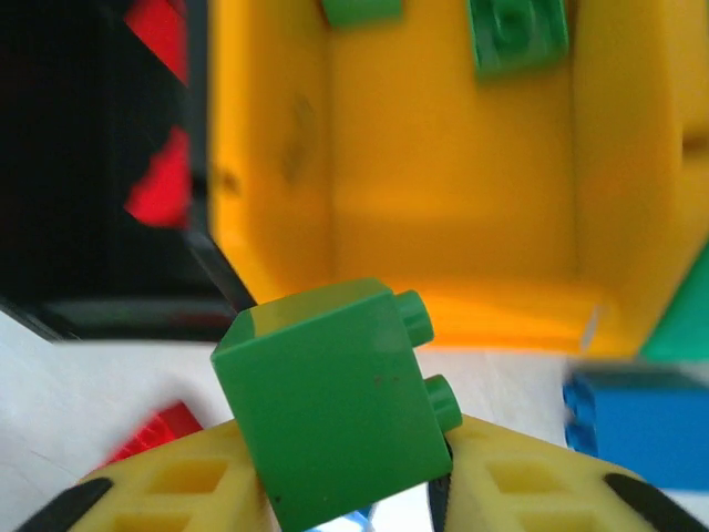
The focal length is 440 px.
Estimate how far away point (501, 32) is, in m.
0.155
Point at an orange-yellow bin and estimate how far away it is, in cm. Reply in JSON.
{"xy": [537, 200], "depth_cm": 16.9}
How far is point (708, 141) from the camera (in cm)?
9.2
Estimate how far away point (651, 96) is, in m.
0.101
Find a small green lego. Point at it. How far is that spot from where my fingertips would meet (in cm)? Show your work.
Where the fingertips would meet: pixel (356, 431), depth ≈ 9.3 cm
Small green lego: pixel (343, 423), depth ≈ 6.5 cm
Forward = object depth - fingertip depth = 6.5 - 9.3 = -2.8 cm
Right of the fingertips ≈ -0.2 cm
Down from the fingertips ≈ -1.2 cm
Straight-line distance = sqrt(forward^2 + right^2 + down^2) = sqrt((-2.8)^2 + (-0.2)^2 + (-1.2)^2) = 3.1 cm
